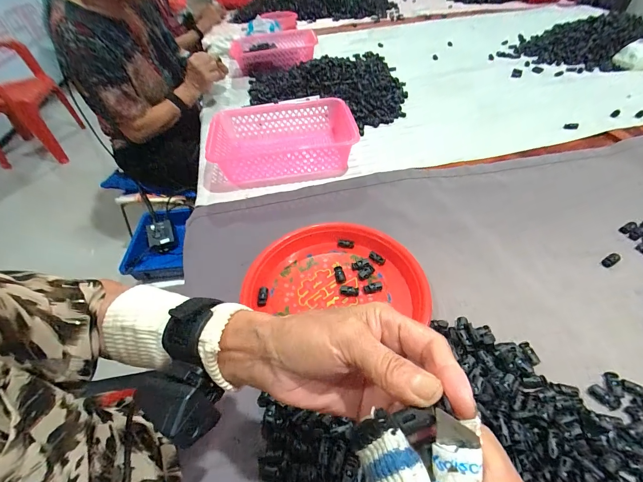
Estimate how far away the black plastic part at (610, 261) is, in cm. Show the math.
Endpoints: (602, 266), (619, 254)
Actual size ≈ 3.1 cm
Size in pixels = √((619 − 602)² + (266 − 254)²) = 21 px
Focal length ≈ 310 px
Distance = focal length × actual size ÷ size in pixels = 310 × 3.1 ÷ 21 = 45.8 cm
